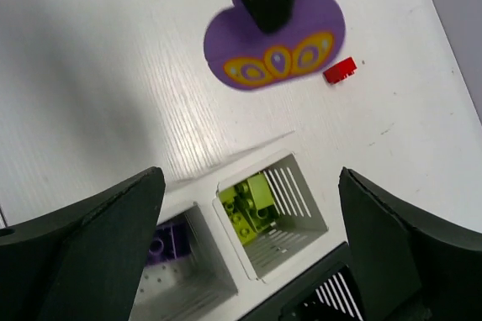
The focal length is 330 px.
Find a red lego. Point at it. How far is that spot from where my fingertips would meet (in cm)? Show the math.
Where the fingertips would meet: at (251, 176), depth ≈ 14.9 cm
Red lego: at (344, 69), depth ≈ 45.0 cm
Forward = object depth - fingertip depth = 45.0 - 14.9 = 30.1 cm
Right of the fingertips ≈ 11.5 cm
Down from the fingertips ≈ -11.2 cm
Straight-line distance = sqrt(forward^2 + right^2 + down^2) = sqrt(30.1^2 + 11.5^2 + (-11.2)^2) = 34.1 cm
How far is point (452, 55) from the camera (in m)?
0.601
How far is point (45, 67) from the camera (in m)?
0.332
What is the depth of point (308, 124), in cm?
44.8
